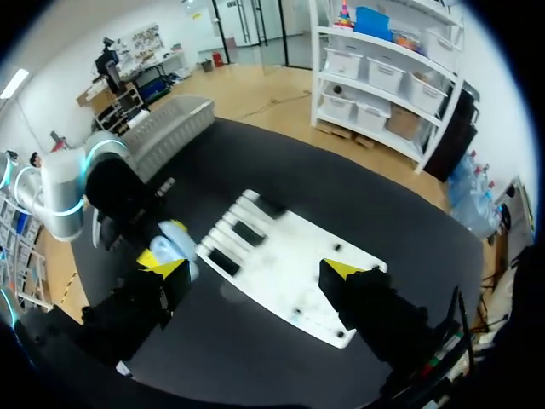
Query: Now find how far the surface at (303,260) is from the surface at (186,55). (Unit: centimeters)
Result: About 492.4 centimeters
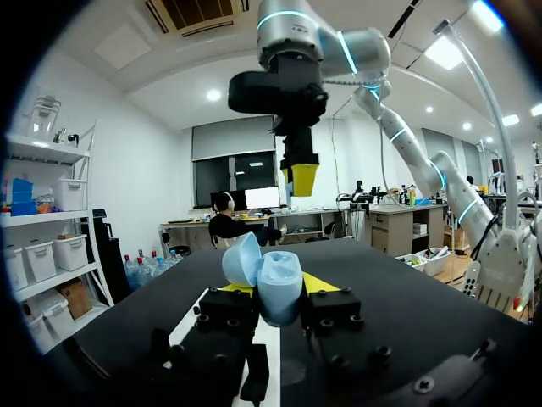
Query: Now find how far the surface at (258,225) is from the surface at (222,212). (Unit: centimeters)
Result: About 51.7 centimeters
